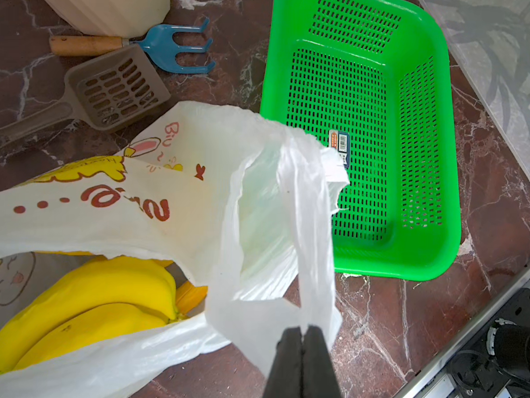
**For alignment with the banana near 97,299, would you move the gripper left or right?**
left

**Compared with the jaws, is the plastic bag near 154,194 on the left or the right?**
left

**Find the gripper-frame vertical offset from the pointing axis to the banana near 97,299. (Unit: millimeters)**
down: 85

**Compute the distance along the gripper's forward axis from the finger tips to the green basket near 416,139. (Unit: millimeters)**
363

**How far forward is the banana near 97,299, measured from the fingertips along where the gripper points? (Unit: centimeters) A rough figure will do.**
9

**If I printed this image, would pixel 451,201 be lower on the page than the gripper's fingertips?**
no

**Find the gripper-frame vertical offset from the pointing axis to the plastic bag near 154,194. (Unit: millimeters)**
down: 35

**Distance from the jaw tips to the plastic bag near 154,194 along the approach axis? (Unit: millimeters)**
146

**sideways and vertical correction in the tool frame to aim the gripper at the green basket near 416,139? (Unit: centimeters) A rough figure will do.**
right: 17 and down: 7

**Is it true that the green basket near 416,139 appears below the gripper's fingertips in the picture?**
no

